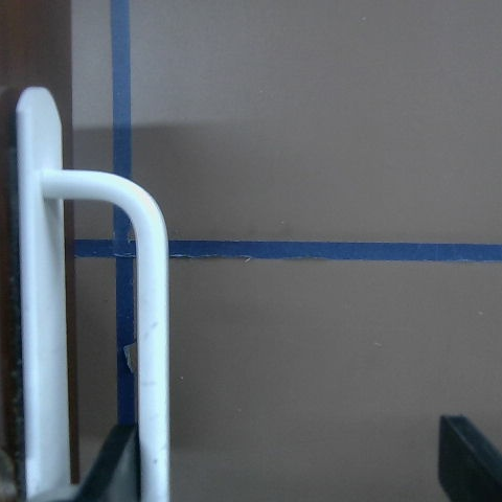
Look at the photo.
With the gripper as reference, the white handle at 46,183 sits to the left.
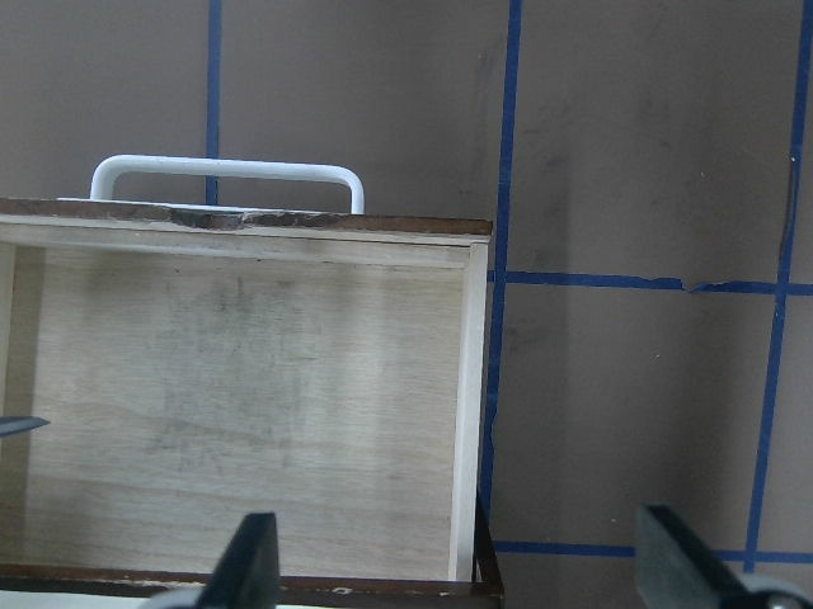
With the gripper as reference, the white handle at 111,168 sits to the left.
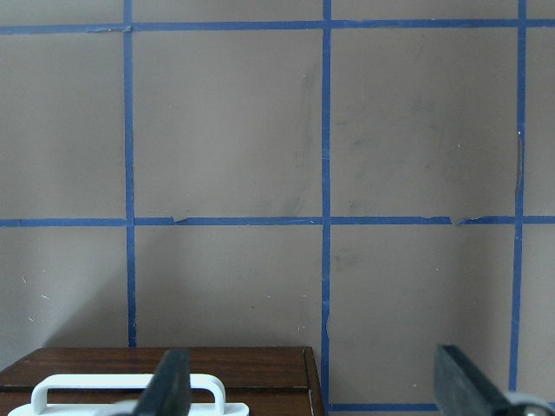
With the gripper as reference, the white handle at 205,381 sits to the left.
